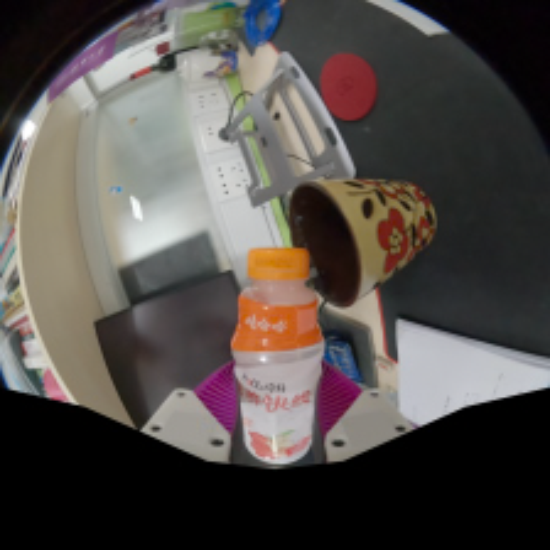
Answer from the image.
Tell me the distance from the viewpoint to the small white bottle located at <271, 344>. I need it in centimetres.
About 9.7 cm.
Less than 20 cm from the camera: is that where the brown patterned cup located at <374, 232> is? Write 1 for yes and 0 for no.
1
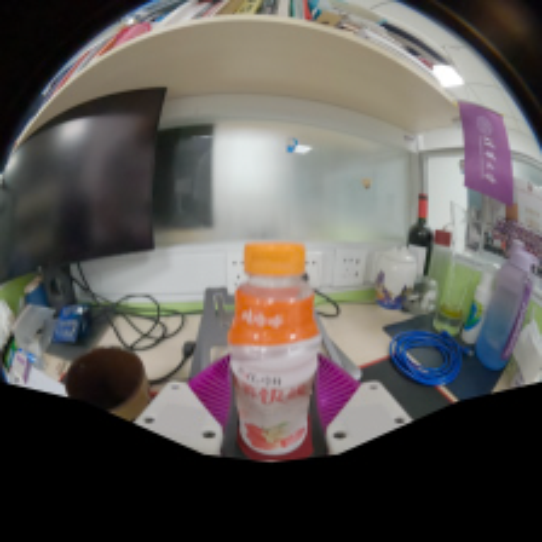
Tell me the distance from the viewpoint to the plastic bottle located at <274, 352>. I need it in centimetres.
About 10.1 cm.
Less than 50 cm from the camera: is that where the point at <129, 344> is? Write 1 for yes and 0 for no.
1
